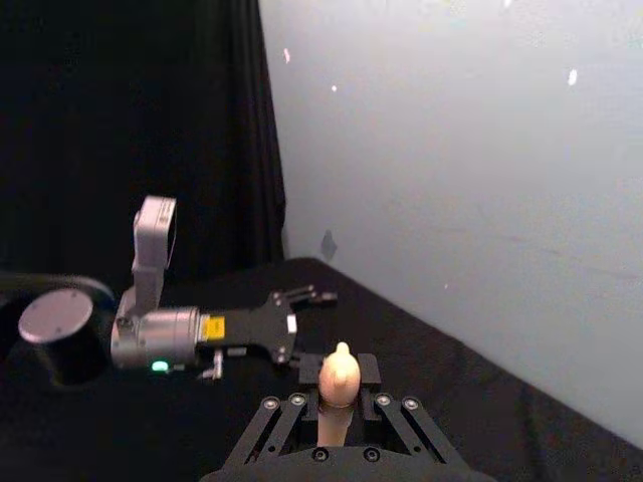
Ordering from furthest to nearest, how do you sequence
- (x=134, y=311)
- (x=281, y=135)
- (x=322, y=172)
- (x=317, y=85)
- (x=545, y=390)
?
(x=281, y=135), (x=322, y=172), (x=317, y=85), (x=545, y=390), (x=134, y=311)

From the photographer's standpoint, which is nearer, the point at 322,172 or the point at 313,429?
the point at 313,429

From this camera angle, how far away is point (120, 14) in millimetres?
791

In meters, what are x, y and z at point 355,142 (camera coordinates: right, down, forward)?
(0.065, -0.179, 0.711)

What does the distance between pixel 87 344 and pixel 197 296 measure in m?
0.417

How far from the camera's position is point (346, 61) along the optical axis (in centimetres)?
68.3

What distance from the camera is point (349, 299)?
28.39 inches

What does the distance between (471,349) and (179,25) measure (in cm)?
85.8

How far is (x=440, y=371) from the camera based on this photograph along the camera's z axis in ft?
1.700

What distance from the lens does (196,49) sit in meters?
0.874

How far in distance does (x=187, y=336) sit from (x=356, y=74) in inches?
20.22

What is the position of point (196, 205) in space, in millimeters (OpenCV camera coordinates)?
(-296, -87, 953)

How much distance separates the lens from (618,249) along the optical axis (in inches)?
15.00

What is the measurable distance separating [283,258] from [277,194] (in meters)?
0.187

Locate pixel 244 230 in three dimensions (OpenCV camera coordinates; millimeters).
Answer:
(-192, -28, 1022)

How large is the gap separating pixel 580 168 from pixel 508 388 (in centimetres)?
26.8

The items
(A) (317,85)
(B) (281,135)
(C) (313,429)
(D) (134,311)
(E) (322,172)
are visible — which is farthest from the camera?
(B) (281,135)

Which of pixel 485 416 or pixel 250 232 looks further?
pixel 250 232

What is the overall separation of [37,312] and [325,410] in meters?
0.316

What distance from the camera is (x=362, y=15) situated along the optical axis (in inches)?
24.57

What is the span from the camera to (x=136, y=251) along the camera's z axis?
0.946ft

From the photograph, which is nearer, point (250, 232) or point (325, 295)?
point (325, 295)

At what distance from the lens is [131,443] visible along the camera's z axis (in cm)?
42.0
